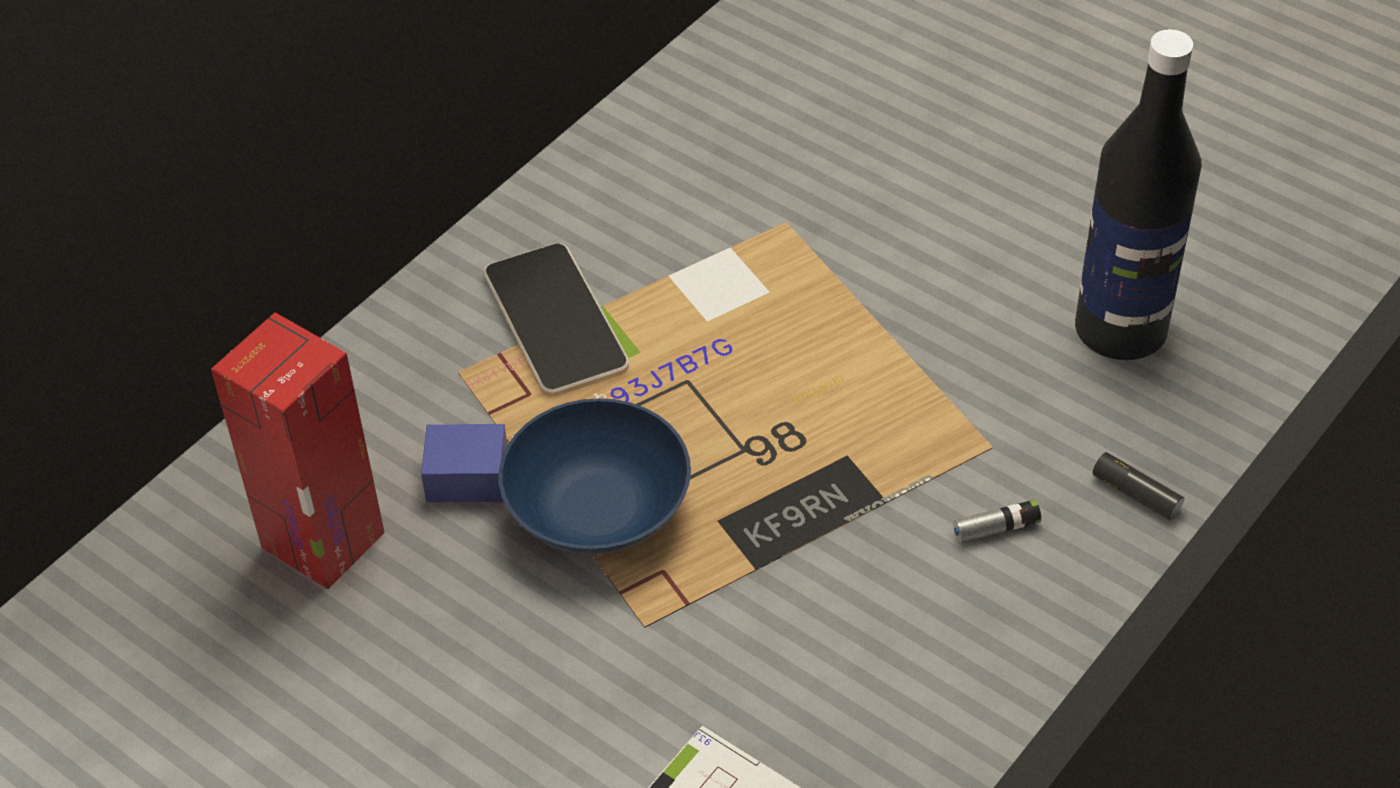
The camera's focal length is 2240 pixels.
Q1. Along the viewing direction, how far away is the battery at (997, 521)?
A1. about 5.6 ft

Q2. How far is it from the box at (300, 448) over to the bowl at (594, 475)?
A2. about 0.9 ft

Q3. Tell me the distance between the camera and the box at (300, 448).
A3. about 5.1 ft

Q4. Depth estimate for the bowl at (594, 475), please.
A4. about 5.7 ft

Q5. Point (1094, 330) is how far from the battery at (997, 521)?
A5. about 0.7 ft

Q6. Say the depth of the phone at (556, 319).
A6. about 6.1 ft

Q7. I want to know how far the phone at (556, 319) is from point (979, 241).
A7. about 1.2 ft

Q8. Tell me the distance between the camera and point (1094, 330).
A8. about 5.9 ft

